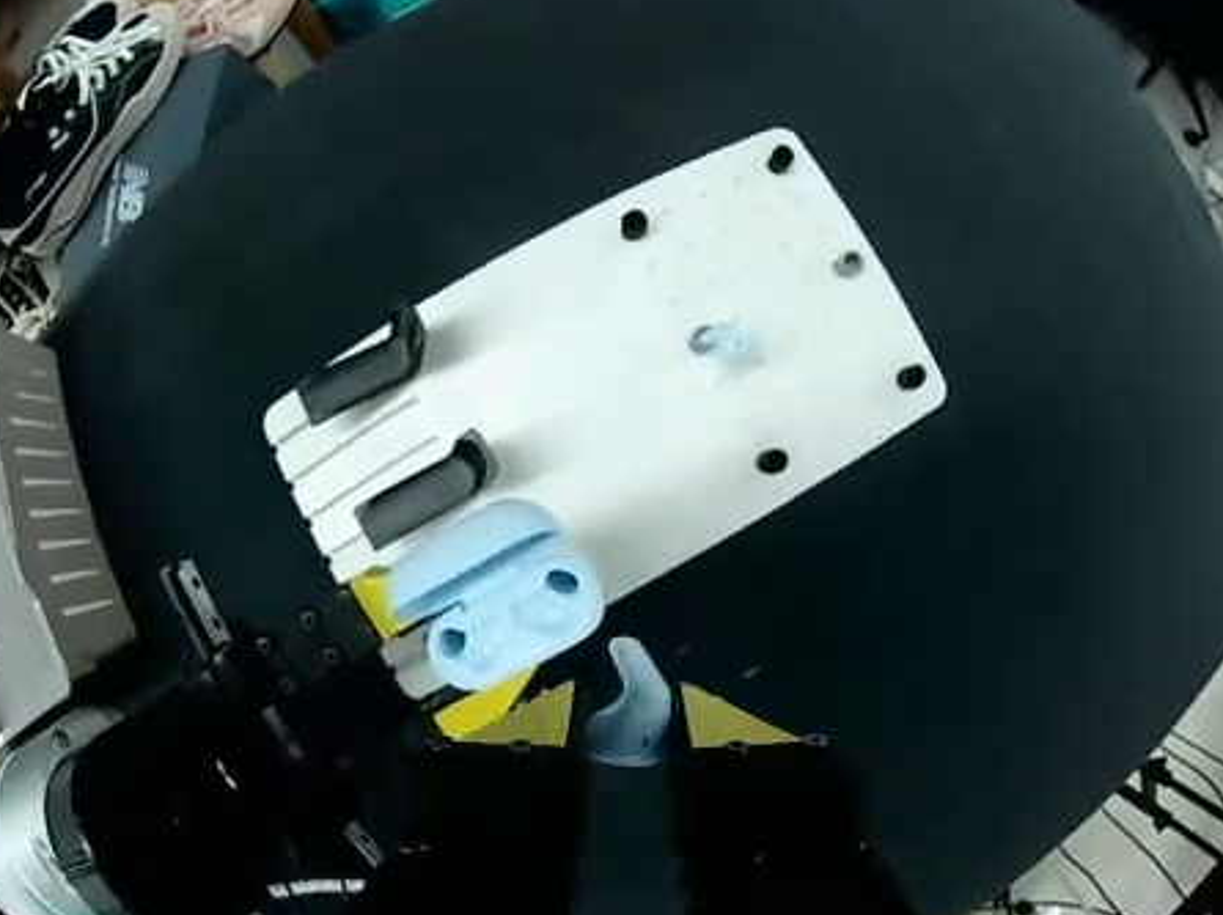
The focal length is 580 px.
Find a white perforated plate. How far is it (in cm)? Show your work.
Pixel: (559, 355)
Edge pixels: (515, 252), (687, 559)
Span in the image = sqrt((687 - 515)**2 + (559 - 252)**2) = 352 px
Physical span ~ 15.7 cm
Distance = focal length * physical span / span in the image = 580 * 15.7 / 352 = 25.9 cm
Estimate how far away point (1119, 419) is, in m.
0.265
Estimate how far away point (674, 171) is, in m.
0.245
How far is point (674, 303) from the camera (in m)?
0.247
